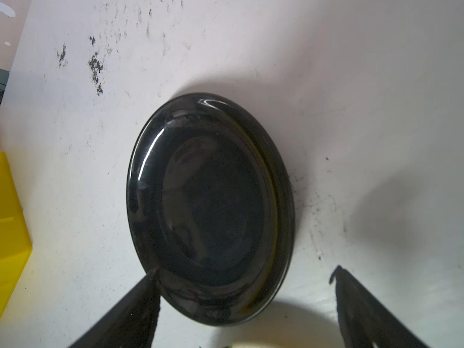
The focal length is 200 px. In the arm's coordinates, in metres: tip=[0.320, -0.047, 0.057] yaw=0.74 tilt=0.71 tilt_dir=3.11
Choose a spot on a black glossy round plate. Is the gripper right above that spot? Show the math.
Black glossy round plate: at (210, 205)
Where the gripper would land: (269, 258)
Gap right in the image: about -0.051 m
Gap up in the image: about 0.022 m
Image right, in the arm's axes = (cos(yaw), sin(yaw)) = (cos(0.74), sin(0.74)) = (0.738, 0.674)
Image up, in the arm's axes = (-sin(yaw), cos(yaw)) = (-0.674, 0.738)
Move = gap right * image right + gap up * image up = -0.051 * (0.738, 0.674) + 0.022 * (-0.674, 0.738) = (-0.052, -0.018) m
Target = tip + move = (0.320, -0.047) + (-0.052, -0.018) = (0.268, -0.065) m
Length of the move = sqrt((-0.052)^2 + (-0.018)^2) = 0.055 m
Lined up (within 0.02 m)? 0.055 >= 0.02, so no
